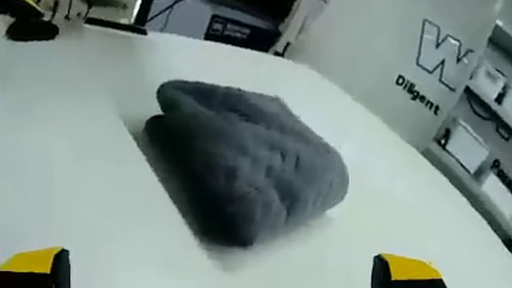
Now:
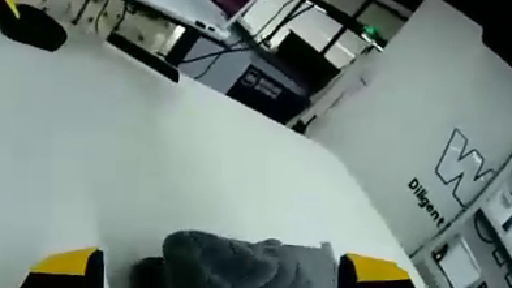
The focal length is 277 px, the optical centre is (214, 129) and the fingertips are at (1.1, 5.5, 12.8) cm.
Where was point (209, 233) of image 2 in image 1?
[182, 81]
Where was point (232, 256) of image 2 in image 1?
[203, 89]
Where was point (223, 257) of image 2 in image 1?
[197, 90]
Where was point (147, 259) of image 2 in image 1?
[153, 116]
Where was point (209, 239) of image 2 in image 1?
[183, 84]
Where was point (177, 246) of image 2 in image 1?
[162, 87]
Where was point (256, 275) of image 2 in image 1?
[226, 101]
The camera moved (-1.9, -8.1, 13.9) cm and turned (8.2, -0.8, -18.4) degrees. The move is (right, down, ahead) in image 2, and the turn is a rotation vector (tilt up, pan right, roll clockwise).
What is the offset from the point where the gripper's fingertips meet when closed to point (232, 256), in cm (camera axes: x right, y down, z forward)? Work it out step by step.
Same point in image 1: (203, 89)
Lens distortion: too large to triangulate
Depth ≈ 15.4 cm
Right of the camera ≈ 1.1 cm
Down from the camera ≈ 7.6 cm
From the fingertips = (right, down, depth) - fingertips = (1.1, 7.6, 15.4) - (1.1, 5.5, 12.8) = (0.0, 2.1, 2.6) cm
Between the fingers? no
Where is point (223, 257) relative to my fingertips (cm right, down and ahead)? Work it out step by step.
Same point in image 1: (197, 90)
Lens distortion: too large to triangulate
Depth ≈ 15.1 cm
Right of the camera ≈ 0.5 cm
Down from the camera ≈ 7.5 cm
From the fingertips = (right, down, depth) - fingertips = (0.5, 7.5, 15.1) - (1.1, 5.5, 12.8) = (-0.6, 2.0, 2.3) cm
Between the fingers? no
